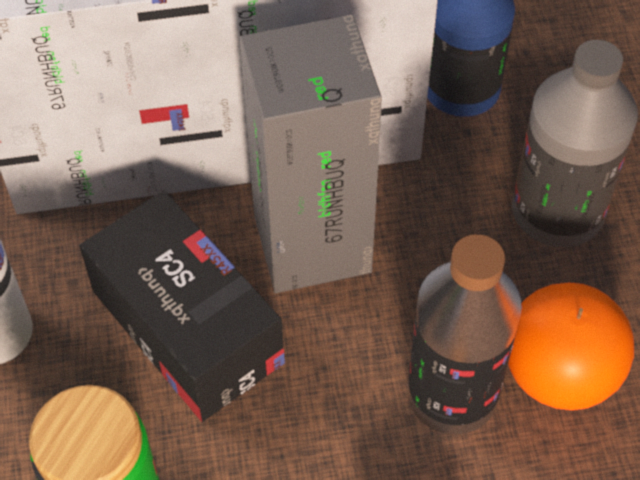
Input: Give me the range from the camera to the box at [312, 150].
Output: 80.5 cm
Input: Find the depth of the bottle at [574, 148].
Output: 86.0 cm
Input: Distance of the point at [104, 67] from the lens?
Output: 85.5 cm
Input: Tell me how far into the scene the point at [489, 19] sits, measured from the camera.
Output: 94.2 cm
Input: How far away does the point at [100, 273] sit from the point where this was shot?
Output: 88.1 cm
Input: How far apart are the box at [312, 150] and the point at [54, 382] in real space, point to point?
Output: 25.3 cm
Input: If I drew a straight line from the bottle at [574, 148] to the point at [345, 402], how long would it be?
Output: 22.9 cm
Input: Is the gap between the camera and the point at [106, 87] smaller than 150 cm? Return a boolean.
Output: true
